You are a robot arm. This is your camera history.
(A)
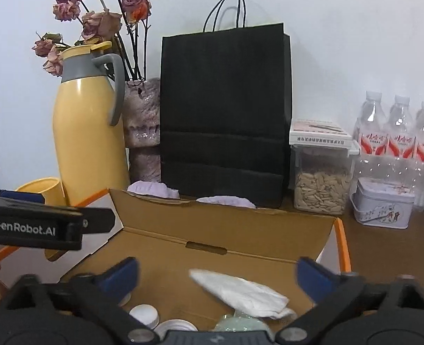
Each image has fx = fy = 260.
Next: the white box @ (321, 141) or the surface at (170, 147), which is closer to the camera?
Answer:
The white box @ (321, 141)
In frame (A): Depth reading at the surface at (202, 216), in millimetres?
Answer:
~331 millimeters
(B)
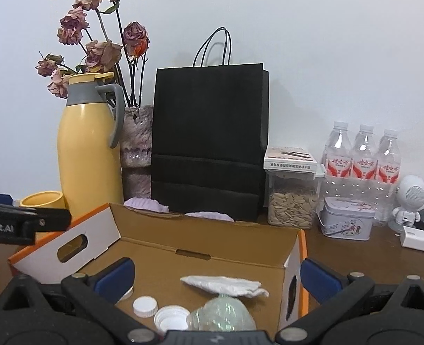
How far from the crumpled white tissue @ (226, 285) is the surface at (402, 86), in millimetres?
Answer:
~582 millimeters
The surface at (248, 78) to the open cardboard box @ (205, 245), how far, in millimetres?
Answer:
~319 millimeters
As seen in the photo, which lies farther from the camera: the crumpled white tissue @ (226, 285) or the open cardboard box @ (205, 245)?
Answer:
The open cardboard box
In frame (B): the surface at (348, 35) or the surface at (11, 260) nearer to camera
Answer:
The surface at (11, 260)
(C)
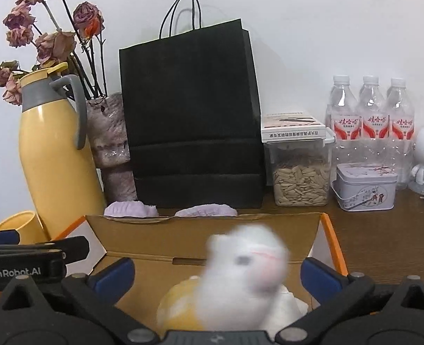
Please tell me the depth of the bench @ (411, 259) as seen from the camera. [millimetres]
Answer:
~248 millimeters
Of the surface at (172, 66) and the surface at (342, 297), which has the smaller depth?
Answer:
The surface at (342, 297)
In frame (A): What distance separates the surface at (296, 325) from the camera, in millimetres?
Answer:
~57 millimeters
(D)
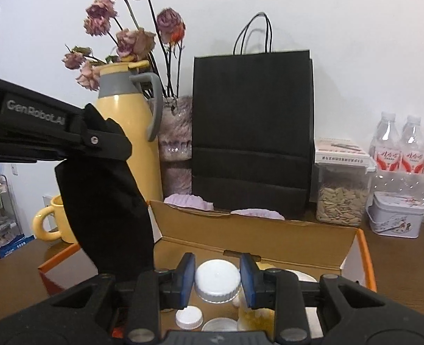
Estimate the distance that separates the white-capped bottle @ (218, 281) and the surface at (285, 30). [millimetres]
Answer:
~578 millimeters
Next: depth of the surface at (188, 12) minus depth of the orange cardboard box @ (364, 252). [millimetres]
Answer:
~359 millimeters
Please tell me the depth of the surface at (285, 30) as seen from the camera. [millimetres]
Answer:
~517 millimeters
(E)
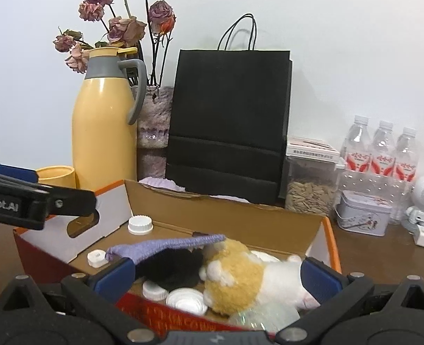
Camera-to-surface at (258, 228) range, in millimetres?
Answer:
~366 millimeters
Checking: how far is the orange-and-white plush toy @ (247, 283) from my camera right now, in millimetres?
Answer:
~210 millimeters
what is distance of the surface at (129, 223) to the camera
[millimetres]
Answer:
~393 millimeters
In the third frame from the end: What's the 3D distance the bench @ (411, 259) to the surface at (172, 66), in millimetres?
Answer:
~474 millimeters
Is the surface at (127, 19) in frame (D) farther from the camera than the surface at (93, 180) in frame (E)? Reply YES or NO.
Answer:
YES
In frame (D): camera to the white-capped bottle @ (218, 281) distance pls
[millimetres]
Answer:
~110 millimeters
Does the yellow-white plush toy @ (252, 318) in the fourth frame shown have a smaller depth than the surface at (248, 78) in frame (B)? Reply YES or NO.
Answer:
YES
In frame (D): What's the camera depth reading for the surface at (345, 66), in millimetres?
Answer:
~482 millimeters
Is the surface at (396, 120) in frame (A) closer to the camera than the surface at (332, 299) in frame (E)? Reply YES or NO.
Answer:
NO
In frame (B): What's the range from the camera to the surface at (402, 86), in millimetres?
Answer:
~467 millimeters
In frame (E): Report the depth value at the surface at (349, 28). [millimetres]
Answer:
~481 millimeters
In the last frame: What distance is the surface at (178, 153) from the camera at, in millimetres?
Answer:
~584 millimeters
